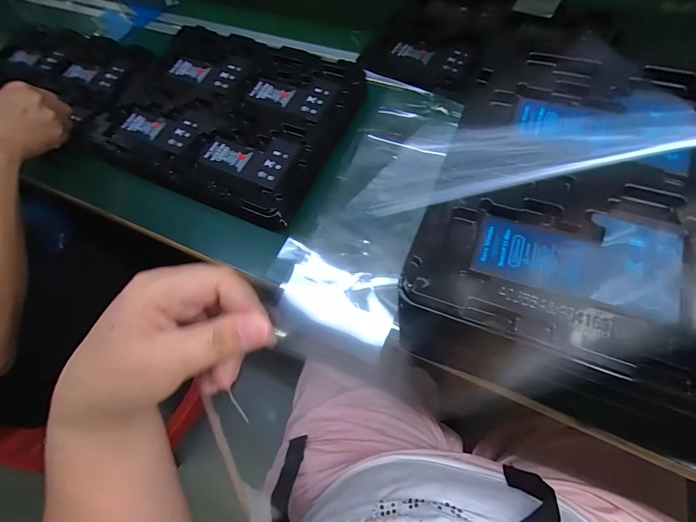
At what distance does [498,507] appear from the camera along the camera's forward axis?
0.311 m

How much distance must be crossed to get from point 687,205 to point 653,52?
2.108 ft

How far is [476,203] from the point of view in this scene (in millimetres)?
219

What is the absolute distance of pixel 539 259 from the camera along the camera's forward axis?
8.09 inches

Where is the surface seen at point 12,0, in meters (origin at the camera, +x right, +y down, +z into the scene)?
(-0.593, -0.461, 0.655)

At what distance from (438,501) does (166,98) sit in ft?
1.680

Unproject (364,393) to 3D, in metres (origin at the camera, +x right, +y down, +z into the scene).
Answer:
(0.022, 0.184, 0.512)

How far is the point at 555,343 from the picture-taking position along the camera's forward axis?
0.604ft

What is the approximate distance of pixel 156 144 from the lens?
1.395 feet

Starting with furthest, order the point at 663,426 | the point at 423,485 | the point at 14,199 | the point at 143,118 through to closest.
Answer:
the point at 143,118, the point at 14,199, the point at 423,485, the point at 663,426

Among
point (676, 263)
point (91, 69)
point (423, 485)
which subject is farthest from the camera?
point (91, 69)

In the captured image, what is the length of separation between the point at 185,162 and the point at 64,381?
27.8 cm

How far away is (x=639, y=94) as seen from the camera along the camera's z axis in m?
0.241

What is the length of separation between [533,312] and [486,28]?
0.444m

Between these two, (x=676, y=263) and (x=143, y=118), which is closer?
(x=676, y=263)

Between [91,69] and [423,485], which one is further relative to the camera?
[91,69]

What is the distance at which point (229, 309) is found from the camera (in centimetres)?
19.6

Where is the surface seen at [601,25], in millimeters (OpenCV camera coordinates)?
(309, -288, 453)

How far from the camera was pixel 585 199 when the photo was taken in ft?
0.697

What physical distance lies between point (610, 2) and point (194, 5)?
756mm

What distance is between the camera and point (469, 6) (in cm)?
49.9

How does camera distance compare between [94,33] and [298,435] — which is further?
[94,33]

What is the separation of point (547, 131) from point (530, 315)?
12.7 centimetres
